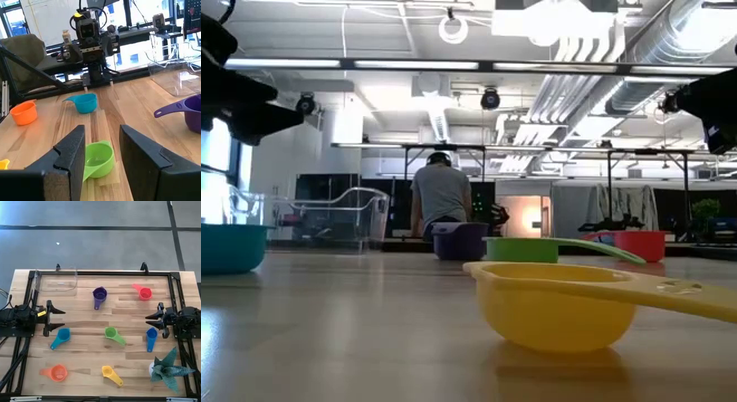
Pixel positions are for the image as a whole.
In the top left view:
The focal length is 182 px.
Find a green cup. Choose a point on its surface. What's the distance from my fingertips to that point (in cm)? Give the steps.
Where the fingertips would meet: at (105, 132), depth ≈ 10.9 cm
Green cup: at (97, 159), depth ≈ 34.5 cm
Forward = object depth − fingertip depth = 34.5 − 10.9 = 23.6 cm
Right of the fingertips ≈ 1.0 cm
Down from the fingertips ≈ 9.2 cm
Distance = √(forward² + right² + down²) = √(23.6² + 1.0² + 9.2²) = 25.3 cm
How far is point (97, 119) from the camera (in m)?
0.504
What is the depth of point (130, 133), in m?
0.091
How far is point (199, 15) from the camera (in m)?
2.034
